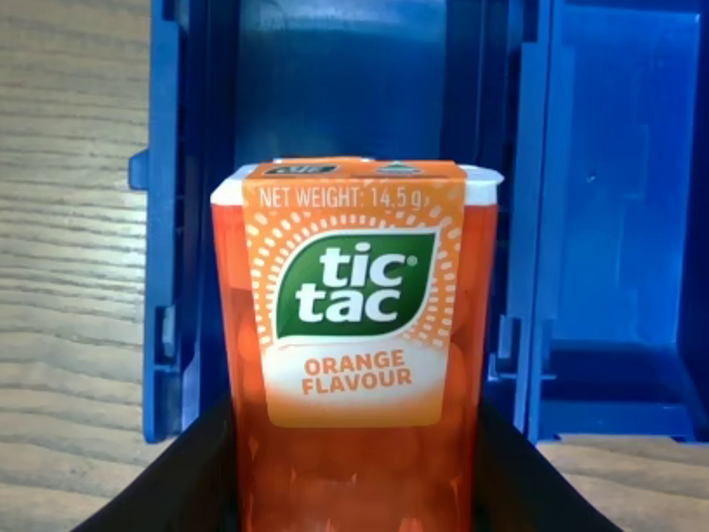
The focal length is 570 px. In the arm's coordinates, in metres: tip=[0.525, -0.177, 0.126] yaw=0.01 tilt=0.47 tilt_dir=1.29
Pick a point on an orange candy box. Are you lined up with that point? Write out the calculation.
Orange candy box: at (357, 339)
Spot straight below the gripper: (345, 429)
Gap right in the image ≈ 0.000 m
Gap up in the image ≈ 0.021 m
Image right, in the arm's axes = (cos(yaw), sin(yaw)) = (cos(0.01), sin(0.01)) = (1.000, 0.010)
Image up, in the arm's axes = (-sin(yaw), cos(yaw)) = (-0.010, 1.000)
Move = gap right * image right + gap up * image up = 0.000 * (1.000, 0.010) + 0.021 * (-0.010, 1.000) = (0.000, 0.021) m
Target = tip + move = (0.525, -0.177) + (0.000, 0.021) = (0.525, -0.156) m
Distance to move = sqrt(0.000^2 + 0.021^2) = 0.021 m
Lined up (within 0.02 m)? 0.021 >= 0.02, so no
